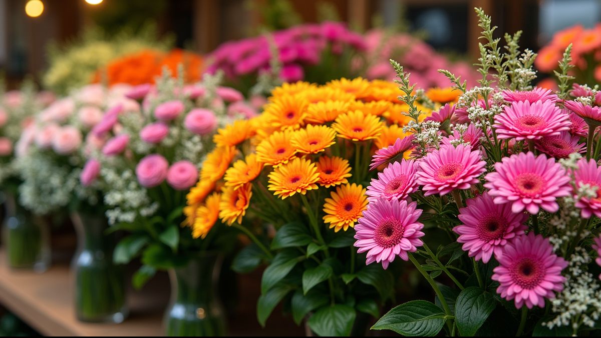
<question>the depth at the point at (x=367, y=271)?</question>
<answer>About 1.3 m.</answer>
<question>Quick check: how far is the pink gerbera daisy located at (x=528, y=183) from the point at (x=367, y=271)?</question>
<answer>About 0.4 m.</answer>
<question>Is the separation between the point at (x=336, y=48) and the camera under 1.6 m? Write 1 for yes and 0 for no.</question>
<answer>0</answer>
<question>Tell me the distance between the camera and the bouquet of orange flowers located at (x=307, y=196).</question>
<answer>About 1.3 m.</answer>
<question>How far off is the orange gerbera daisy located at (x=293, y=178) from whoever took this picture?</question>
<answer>About 1.2 m.</answer>
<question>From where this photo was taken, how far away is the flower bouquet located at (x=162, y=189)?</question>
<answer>About 1.7 m.</answer>
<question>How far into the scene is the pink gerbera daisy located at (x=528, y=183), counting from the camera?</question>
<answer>About 1.0 m.</answer>
